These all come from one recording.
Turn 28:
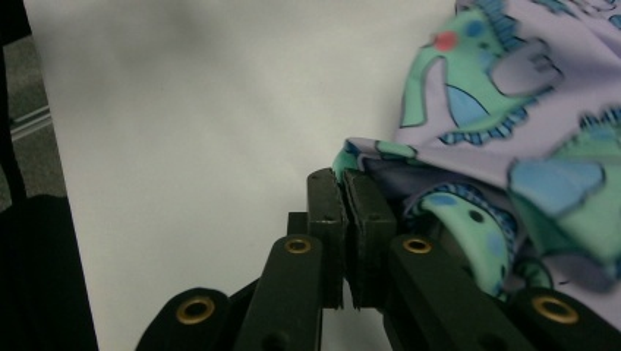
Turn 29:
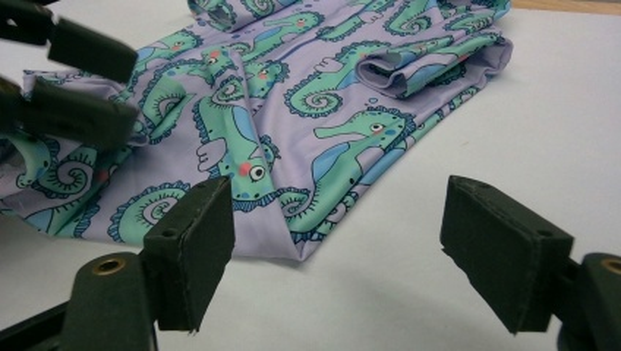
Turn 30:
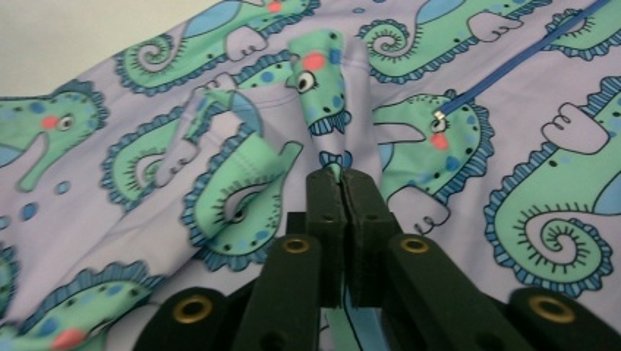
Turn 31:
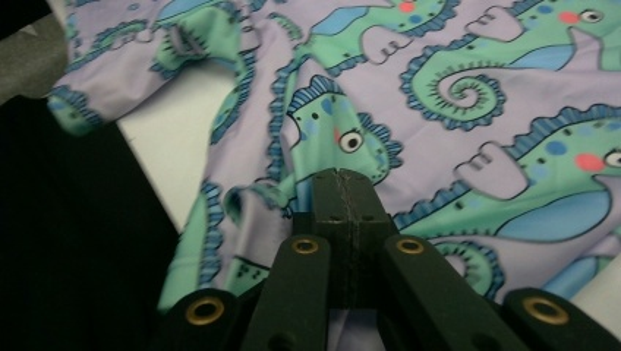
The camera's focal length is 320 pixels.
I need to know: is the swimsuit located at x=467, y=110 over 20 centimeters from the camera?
no
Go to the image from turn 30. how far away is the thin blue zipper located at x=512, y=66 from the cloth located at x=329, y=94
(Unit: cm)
Looks like 9.5 centimeters.
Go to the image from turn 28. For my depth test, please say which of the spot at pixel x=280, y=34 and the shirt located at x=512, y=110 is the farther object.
The more distant is the spot at pixel x=280, y=34.
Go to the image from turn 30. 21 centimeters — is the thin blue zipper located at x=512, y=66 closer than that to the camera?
yes
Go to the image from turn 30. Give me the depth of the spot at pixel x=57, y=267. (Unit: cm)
The camera is 12.8 centimeters from the spot at pixel x=57, y=267.
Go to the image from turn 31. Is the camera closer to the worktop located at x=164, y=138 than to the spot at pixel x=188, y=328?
no
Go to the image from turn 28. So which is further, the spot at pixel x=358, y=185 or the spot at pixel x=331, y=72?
Probably the spot at pixel x=331, y=72.
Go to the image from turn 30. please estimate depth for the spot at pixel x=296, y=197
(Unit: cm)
Depth: 12.6 centimeters.
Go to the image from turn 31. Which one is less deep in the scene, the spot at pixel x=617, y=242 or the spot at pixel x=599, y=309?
The spot at pixel x=599, y=309 is closer.
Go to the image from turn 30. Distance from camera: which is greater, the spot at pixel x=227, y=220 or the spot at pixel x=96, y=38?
The spot at pixel x=96, y=38 lies farther out.
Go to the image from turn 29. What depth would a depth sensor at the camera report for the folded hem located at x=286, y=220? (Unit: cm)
The depth is 15.5 centimeters.
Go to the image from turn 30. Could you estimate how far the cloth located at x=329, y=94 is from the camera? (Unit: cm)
Its depth is about 10.8 centimeters.
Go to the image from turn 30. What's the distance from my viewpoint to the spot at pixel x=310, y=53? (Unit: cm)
Looks like 11.8 centimeters.
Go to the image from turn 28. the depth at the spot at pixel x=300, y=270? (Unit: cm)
The spot at pixel x=300, y=270 sits about 6.2 centimeters away.
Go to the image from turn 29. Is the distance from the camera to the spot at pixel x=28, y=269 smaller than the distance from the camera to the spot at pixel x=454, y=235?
no
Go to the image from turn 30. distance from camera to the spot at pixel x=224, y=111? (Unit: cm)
The spot at pixel x=224, y=111 sits about 13.0 centimeters away.
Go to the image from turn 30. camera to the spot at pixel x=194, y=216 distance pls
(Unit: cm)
The depth is 11.7 centimeters.
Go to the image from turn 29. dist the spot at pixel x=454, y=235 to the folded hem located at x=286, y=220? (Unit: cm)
They're about 8.3 centimeters apart.
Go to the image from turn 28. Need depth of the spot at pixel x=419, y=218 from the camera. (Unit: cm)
8.3 centimeters.
